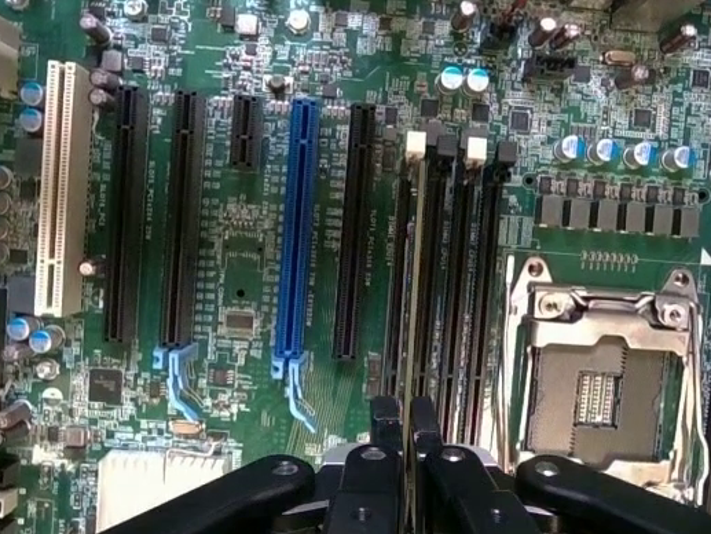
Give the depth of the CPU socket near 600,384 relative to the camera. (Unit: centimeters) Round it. Somewhere near 20 cm.
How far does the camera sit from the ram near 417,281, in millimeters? It's 192 mm away.
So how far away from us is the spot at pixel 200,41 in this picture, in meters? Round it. About 0.19 m.
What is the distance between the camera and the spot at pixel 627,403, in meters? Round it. Looks like 0.20 m.
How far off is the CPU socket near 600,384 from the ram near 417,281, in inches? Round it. approx 3 in
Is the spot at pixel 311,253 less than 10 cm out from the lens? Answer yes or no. no
